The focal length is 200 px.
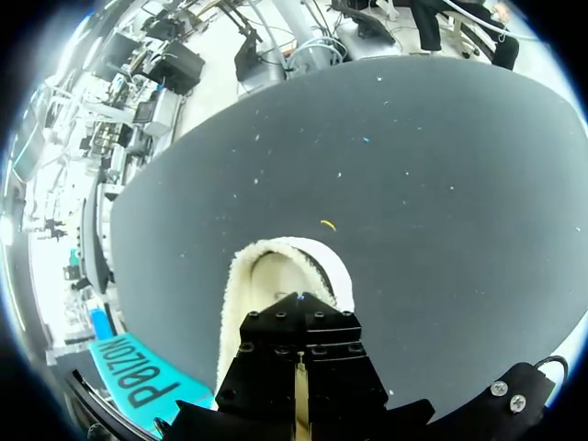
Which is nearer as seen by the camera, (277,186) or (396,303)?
(396,303)

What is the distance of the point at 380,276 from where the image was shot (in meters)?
0.125

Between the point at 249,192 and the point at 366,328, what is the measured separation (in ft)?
0.488

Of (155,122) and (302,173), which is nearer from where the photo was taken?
(302,173)

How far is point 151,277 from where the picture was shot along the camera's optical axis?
238 mm

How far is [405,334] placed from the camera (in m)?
0.115

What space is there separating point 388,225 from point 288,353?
0.102m

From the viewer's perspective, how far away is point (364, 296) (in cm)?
12.9

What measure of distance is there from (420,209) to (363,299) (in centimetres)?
7.6

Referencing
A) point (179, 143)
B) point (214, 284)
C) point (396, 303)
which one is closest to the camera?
point (396, 303)

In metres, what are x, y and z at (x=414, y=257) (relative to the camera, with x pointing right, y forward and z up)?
(0.080, 0.117, -0.022)

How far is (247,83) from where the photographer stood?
0.714 metres

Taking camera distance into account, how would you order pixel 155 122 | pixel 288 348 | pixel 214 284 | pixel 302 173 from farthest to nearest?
pixel 155 122 → pixel 214 284 → pixel 302 173 → pixel 288 348

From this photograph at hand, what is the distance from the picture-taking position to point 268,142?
0.161m

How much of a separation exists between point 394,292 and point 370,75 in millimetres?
184

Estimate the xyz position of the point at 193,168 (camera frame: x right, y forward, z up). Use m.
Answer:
(-0.126, 0.199, 0.068)

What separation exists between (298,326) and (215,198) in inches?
5.99

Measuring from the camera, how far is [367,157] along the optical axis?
0.429ft

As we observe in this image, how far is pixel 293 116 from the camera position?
154mm

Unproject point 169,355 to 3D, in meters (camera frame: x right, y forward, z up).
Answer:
(-0.235, 0.231, -0.234)

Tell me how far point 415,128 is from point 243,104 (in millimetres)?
172

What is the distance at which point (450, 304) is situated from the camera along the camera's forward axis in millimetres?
104

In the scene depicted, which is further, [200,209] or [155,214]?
[155,214]
